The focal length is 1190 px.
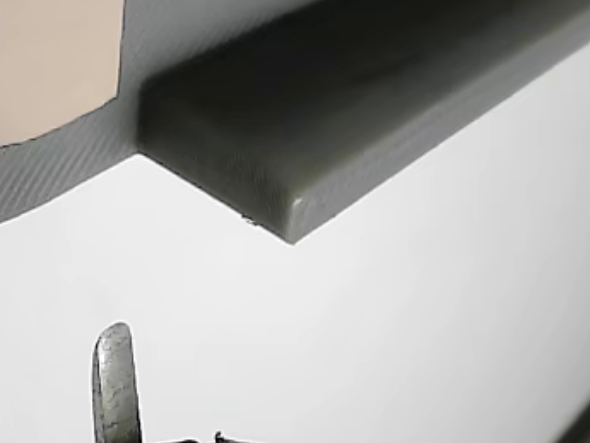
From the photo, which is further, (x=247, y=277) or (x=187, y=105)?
(x=247, y=277)

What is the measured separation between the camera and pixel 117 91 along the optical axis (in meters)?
0.119

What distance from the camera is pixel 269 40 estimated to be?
5.23 inches

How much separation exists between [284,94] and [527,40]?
0.130 ft

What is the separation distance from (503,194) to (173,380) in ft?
0.556

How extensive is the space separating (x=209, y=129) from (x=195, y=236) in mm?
118

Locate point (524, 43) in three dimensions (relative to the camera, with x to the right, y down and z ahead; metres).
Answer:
(0.029, -0.023, 0.147)

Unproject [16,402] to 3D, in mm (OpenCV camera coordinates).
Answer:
(-50, 32, 205)

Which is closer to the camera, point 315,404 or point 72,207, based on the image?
point 72,207

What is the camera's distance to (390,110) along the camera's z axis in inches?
5.02

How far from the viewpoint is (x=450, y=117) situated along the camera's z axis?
0.136m

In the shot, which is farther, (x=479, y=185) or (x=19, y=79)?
(x=479, y=185)

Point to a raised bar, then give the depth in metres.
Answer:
(397, 74), 0.133 metres

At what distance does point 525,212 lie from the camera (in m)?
0.419

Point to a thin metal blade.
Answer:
(110, 390)

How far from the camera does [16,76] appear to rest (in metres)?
0.103

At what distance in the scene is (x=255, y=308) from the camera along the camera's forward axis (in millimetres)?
273

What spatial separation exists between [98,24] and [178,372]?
154 millimetres

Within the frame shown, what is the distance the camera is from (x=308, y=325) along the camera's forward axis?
0.304 metres
